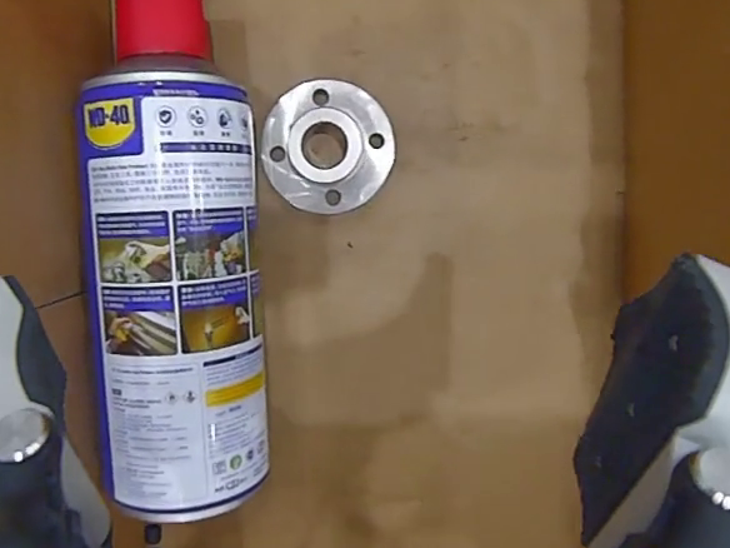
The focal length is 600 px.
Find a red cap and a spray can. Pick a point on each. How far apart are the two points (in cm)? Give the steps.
Red cap: pixel (163, 10), depth: about 21.1 cm
Spray can: pixel (163, 129), depth: about 19.9 cm
Offset across the image: about 4.5 cm
Depth offset = 21.1 - 19.9 = 1.2 cm
Straight-line distance = sqrt(offset across the image^2 + depth offset^2) = sqrt(4.5^2 + 1.2^2) = 4.7 cm
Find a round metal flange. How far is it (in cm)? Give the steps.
Position in the image: (329, 134)
Edge pixels: (327, 79), (327, 213)
Apparent size = 213 - 79 = 134 px
Actual size: about 5.6 cm
Depth = focal length * actual size / apparent size = 600 * 5.6 / 134 = 25.1 cm
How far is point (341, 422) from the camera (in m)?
0.268
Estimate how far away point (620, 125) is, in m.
0.247
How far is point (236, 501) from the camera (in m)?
0.220
